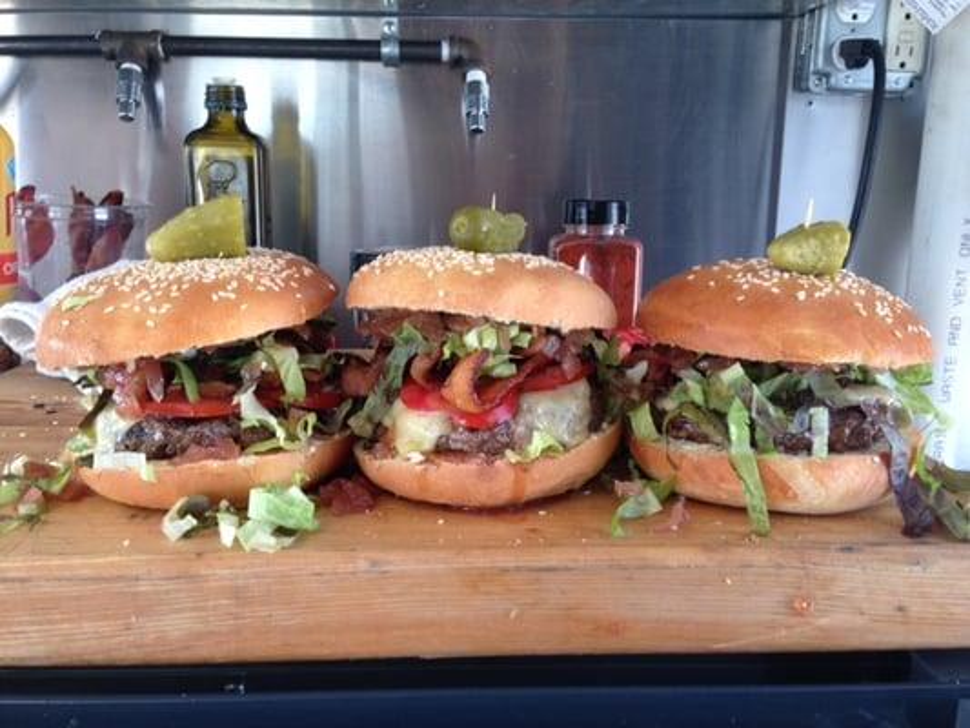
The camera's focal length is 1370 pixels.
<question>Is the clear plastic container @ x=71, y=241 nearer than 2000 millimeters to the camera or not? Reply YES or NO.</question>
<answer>YES</answer>
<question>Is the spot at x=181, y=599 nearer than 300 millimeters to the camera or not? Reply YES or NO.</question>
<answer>NO</answer>
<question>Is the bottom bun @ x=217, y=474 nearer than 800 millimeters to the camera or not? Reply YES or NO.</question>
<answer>YES</answer>
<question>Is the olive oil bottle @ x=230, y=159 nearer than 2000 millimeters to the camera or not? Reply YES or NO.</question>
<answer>YES</answer>
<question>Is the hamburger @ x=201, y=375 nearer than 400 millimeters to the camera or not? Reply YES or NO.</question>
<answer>NO</answer>
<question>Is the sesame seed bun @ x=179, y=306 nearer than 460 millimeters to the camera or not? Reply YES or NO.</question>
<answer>NO</answer>
